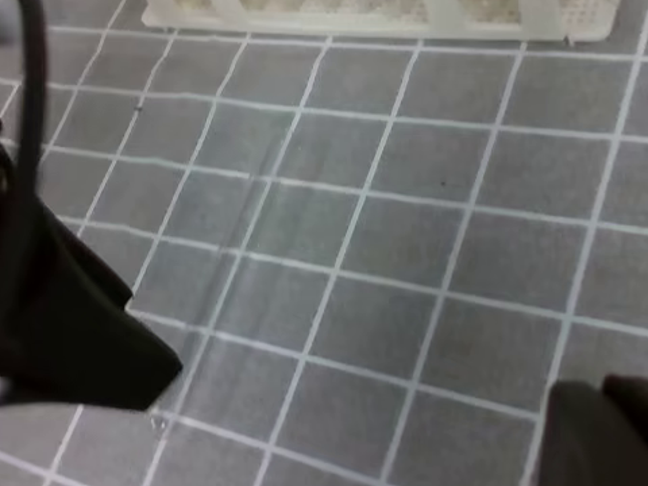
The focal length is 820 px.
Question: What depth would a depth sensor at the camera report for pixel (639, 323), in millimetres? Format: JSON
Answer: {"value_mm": 294}

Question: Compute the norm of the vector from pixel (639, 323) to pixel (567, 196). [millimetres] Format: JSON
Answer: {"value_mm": 58}

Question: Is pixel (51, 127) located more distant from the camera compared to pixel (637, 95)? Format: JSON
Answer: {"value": true}

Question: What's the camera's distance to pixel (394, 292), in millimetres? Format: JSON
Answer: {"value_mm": 332}

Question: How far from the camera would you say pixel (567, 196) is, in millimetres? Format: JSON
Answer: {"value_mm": 326}

